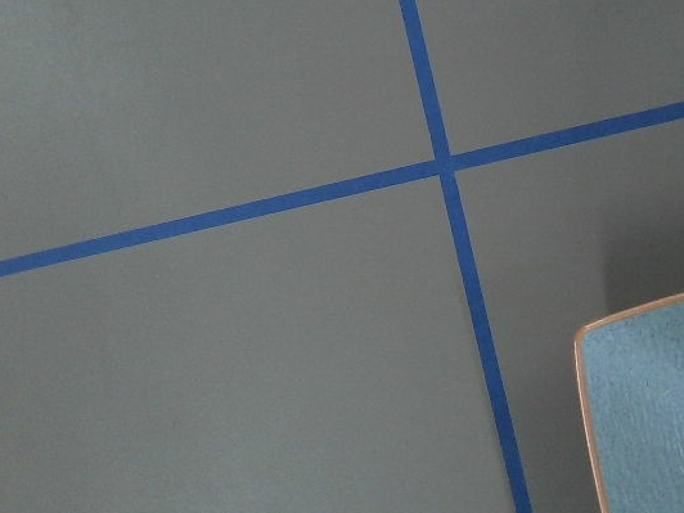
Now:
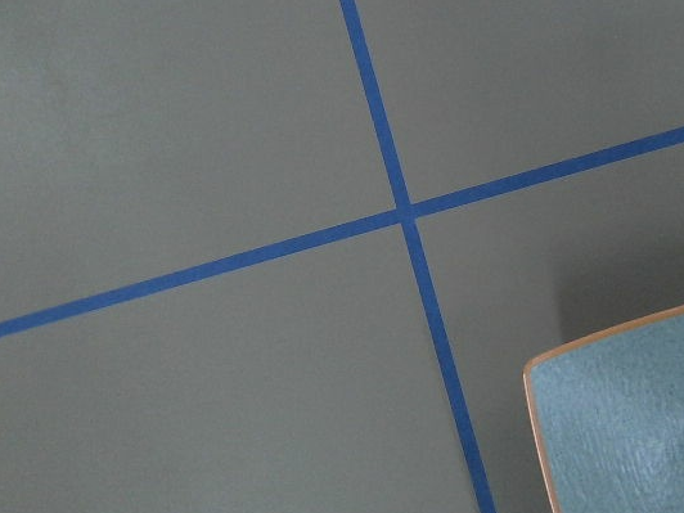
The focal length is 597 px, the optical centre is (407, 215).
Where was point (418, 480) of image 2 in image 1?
[445, 447]
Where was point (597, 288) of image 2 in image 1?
[645, 255]
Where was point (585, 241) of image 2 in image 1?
[636, 204]
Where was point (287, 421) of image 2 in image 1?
[307, 380]
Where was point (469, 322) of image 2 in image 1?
[508, 284]
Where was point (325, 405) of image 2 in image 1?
[349, 366]
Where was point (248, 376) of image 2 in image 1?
[267, 331]
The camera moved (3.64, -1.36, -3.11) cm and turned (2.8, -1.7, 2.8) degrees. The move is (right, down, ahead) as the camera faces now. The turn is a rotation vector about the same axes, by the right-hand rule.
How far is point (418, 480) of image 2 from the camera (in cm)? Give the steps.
In image 1: (445, 447)
Lens distortion: small
With the camera's turn undone = (445, 447) rotated by (-2.8, 1.7, -2.8) degrees = (476, 479)
Disparity in x = 476 - 418 = 58 px
Pixels from centre = 476 - 407 = 69 px
Depth = (focal length × move right - pixels from centre × move ahead) / disparity = (597 × 3.64 - 69 × (-3.11)) / 58 = (2173.08 - (-214.59)) / 58 = 2387.67 / 58 = 41.2 cm
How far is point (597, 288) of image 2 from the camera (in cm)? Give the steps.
In image 1: (645, 255)
Lens distortion: small
With the camera's turn undone = (645, 255) rotated by (-2.8, 1.7, -2.8) degrees = (669, 273)
Disparity in x = 669 - 597 = 72 px
Pixels from centre = 669 - 407 = 262 px
Depth = (focal length × move right - pixels from centre × move ahead) / disparity = (597 × 3.64 - 262 × (-3.11)) / 72 = (2173.08 - (-814.82)) / 72 = 2987.9 / 72 = 41.5 cm
